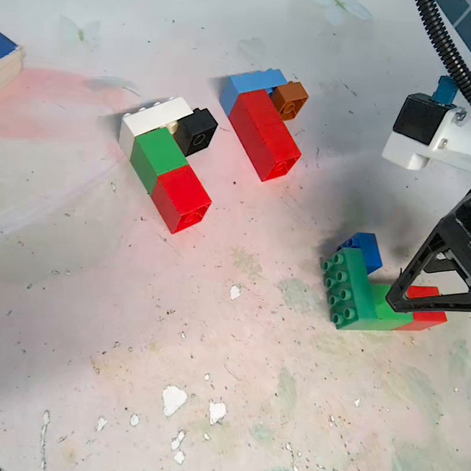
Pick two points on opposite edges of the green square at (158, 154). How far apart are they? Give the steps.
Real size ≈ 4.1 cm
Opposite edges: (135, 169), (177, 144)
Size in the image = √((177 − 135)² + (169 − 144)²) = 49 px
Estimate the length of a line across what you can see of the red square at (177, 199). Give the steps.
Real size ≈ 4.2 cm
Opposite edges: (158, 211), (202, 185)
Size in the image = √((202 − 158)² + (211 − 185)²) = 51 px
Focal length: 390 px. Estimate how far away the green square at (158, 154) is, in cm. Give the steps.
Depth = focal length × real size ÷ size in the image = 390 × 4.1 ÷ 49 = 32.6 cm
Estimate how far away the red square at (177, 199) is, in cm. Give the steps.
Depth = focal length × real size ÷ size in the image = 390 × 4.2 ÷ 51 = 32.1 cm
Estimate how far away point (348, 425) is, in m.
0.329
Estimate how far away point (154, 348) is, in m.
0.305
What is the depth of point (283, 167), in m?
0.388
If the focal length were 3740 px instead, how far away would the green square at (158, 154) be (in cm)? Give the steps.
Depth = focal length × real size ÷ size in the image = 3740 × 4.1 ÷ 49 = 312.9 cm
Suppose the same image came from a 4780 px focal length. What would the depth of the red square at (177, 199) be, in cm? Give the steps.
Depth = focal length × real size ÷ size in the image = 4780 × 4.2 ÷ 51 = 393.6 cm
